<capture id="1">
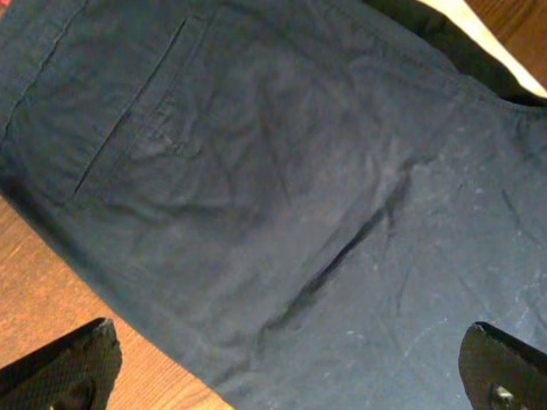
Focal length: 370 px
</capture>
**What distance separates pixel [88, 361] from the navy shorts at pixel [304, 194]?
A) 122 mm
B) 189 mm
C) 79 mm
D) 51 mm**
B

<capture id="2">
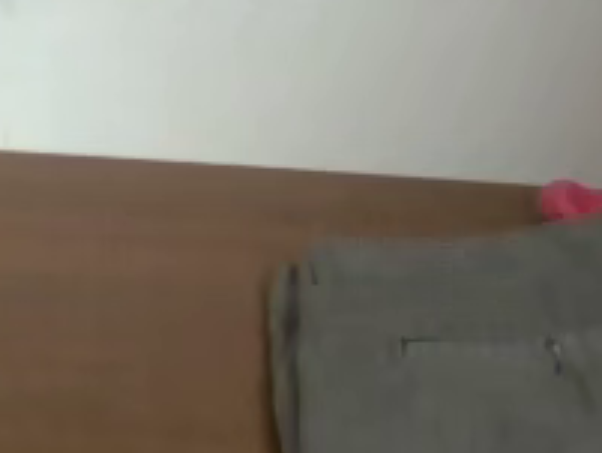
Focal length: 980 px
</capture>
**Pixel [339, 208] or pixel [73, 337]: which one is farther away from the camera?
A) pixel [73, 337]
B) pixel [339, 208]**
B

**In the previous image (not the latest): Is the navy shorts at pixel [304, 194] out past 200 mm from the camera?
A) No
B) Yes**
B

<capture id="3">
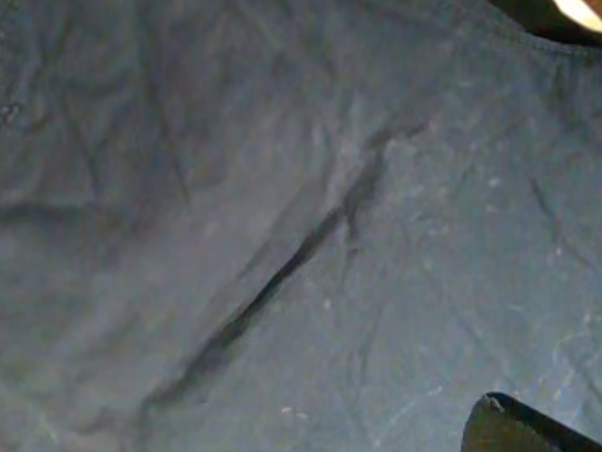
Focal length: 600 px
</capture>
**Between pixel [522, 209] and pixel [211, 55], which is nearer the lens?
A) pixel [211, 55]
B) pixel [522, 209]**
A

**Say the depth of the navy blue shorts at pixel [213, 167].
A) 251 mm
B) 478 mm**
A

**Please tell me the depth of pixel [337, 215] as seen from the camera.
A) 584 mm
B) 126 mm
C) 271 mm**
C

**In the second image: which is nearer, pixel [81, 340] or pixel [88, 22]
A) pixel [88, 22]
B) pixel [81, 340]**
B

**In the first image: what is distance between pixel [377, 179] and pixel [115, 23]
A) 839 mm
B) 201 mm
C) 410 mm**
B

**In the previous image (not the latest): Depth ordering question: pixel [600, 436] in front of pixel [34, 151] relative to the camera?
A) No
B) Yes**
B

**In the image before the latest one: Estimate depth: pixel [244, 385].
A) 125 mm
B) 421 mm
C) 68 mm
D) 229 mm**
B

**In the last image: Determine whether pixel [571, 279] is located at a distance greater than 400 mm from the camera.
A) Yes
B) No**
B

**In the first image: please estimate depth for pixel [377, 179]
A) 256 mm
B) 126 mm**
A

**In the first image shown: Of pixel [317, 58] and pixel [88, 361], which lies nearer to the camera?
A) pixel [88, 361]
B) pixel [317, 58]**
A

